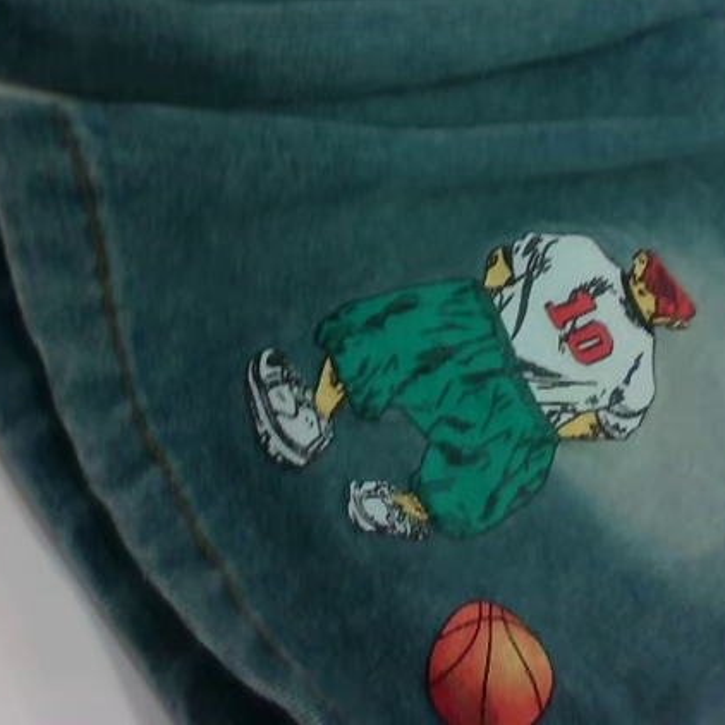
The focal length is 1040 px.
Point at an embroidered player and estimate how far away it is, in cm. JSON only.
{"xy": [505, 365], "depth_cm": 25.9}
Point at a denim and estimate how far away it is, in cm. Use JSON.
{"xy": [322, 105], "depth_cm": 24.5}
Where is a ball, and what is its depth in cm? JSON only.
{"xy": [490, 672], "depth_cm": 21.7}
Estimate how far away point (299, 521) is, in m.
0.204
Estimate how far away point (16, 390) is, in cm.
18.1
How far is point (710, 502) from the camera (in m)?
0.284
